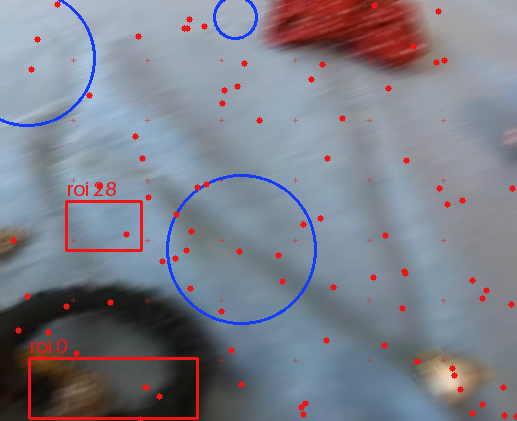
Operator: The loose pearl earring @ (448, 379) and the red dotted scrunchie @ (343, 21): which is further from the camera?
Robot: the red dotted scrunchie
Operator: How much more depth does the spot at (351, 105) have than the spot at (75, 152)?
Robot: 1.4 inches
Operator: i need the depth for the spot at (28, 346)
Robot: 4.4 inches
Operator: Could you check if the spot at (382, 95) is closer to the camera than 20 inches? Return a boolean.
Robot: true
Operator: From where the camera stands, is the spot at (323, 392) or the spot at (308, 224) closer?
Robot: the spot at (323, 392)
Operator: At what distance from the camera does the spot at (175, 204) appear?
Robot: 6.6 inches
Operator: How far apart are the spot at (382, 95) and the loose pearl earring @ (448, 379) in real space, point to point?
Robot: 6.3 inches
